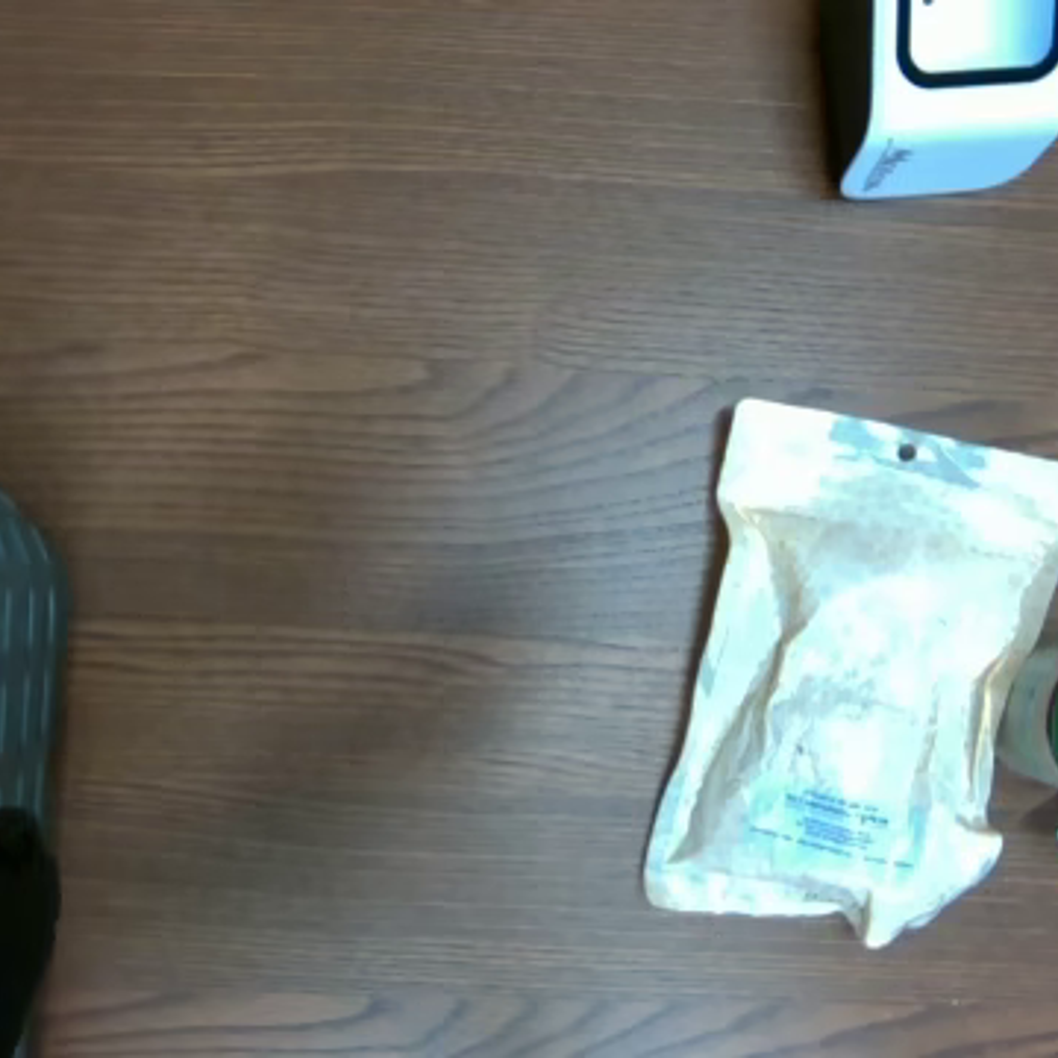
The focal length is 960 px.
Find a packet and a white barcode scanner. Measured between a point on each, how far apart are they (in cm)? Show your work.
Packet: pixel (900, 527), depth: about 42.0 cm
White barcode scanner: pixel (953, 72), depth: about 38.5 cm
Difference across the image: about 18.5 cm
Depth difference = 42.0 - 38.5 = 3.5 cm
Total distance = sqrt(difference across the image^2 + depth difference^2) = sqrt(18.5^2 + 3.5^2) = 18.8 cm
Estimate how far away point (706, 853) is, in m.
0.419
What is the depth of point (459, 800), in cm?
42.6
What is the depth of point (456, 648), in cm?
42.8
